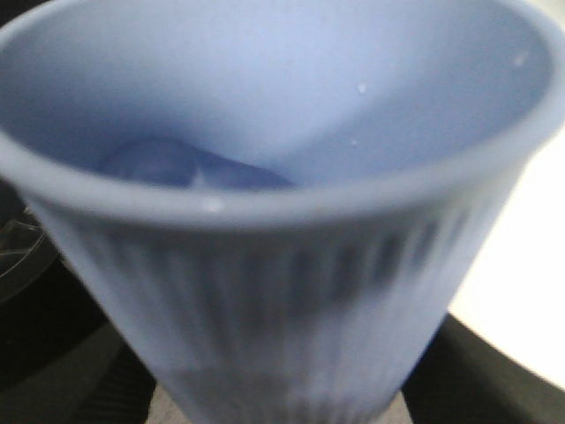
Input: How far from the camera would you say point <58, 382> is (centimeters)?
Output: 7.2 centimeters.
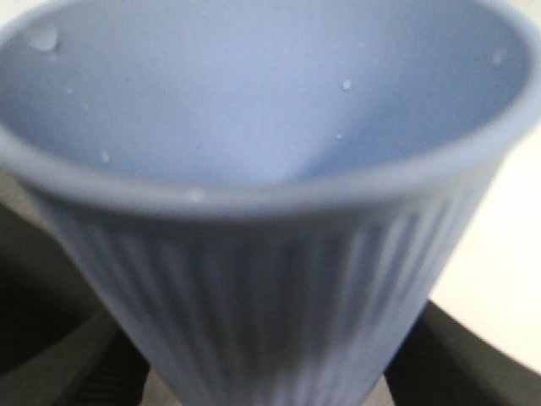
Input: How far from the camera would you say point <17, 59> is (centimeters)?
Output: 7.2 centimeters.
